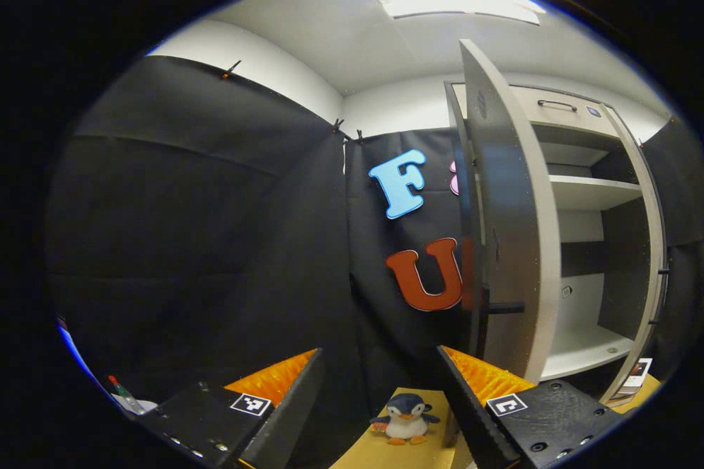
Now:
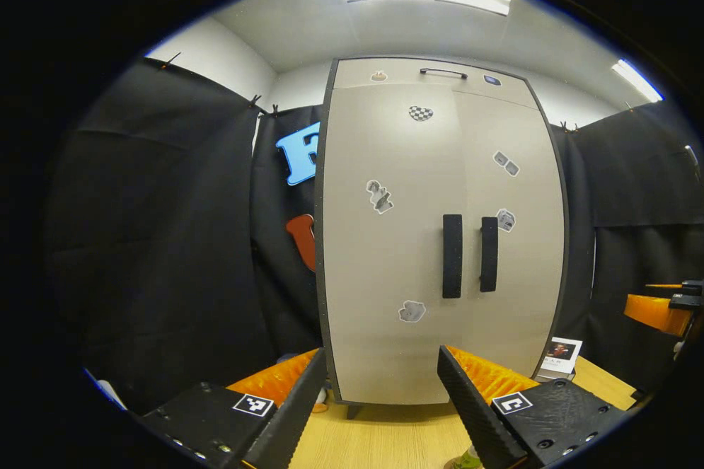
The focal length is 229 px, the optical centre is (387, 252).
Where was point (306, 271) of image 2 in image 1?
[407, 309]
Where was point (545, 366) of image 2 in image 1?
[626, 383]
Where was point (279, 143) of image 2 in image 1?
[372, 173]
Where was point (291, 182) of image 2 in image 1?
[390, 215]
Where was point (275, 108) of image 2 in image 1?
[359, 134]
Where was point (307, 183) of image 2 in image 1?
[409, 216]
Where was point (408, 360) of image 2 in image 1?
hidden
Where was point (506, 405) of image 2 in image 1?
on the gripper
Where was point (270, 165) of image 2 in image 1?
[364, 196]
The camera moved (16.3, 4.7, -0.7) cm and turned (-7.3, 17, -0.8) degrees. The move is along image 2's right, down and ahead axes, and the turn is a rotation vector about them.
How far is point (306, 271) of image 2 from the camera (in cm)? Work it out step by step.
In image 1: (407, 309)
Lens distortion: too large to triangulate
Estimated depth ≈ 100.3 cm
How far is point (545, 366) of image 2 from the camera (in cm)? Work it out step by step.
In image 1: (626, 383)
Lens distortion: too large to triangulate
Estimated depth ≈ 48.9 cm
